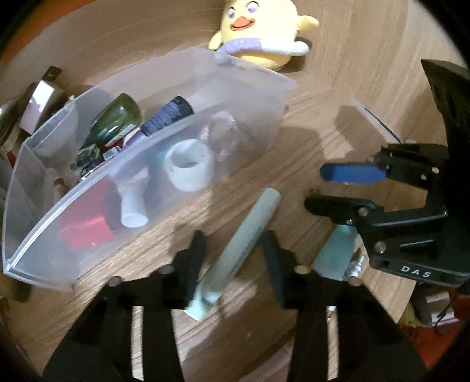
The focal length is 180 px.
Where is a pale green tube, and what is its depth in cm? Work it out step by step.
Position in the image: (235, 256)
Edges: (224, 247), (244, 261)
Apparent size = sqrt((244 - 224)**2 + (261 - 247)**2) = 24 px
Actual size ~ 1.6 cm
Depth = focal length * actual size / apparent size = 180 * 1.6 / 24 = 12.0 cm
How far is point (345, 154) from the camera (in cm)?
17.9
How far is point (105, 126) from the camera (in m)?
0.144
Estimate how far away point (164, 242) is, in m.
0.125
